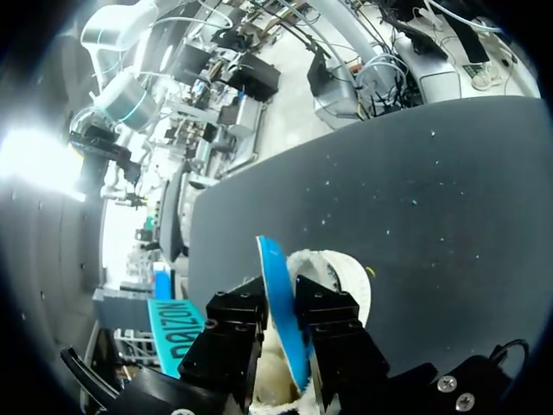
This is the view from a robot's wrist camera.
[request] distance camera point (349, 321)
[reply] Point (349, 321) sits about 3 in away.
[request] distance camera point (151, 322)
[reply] Point (151, 322) sits about 12 in away.
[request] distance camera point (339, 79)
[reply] Point (339, 79) sits about 29 in away.
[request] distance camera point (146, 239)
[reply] Point (146, 239) sits about 136 in away.
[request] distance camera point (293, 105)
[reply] Point (293, 105) sits about 59 in away.
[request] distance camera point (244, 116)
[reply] Point (244, 116) sits about 66 in away.
